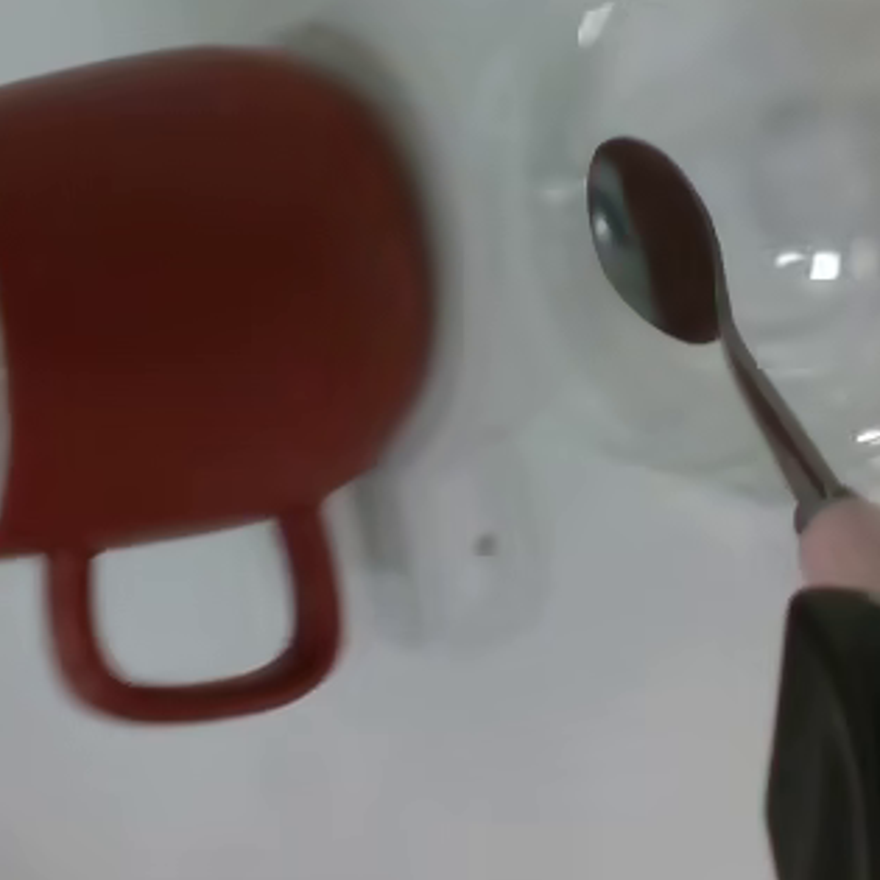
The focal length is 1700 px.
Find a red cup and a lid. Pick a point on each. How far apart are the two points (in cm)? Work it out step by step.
Red cup: at (174, 305), depth ~ 28.3 cm
Lid: at (814, 238), depth ~ 24.1 cm
Gap in the image plane ~ 9.4 cm
Depth gap = 28.3 - 24.1 = 4.2 cm
Total distance = sqrt(gap in the image plane**2 + depth gap**2) = sqrt(9.4**2 + 4.2**2) = 10.3 cm
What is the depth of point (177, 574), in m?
0.43
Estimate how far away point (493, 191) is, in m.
0.30
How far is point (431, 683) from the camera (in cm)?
33.9
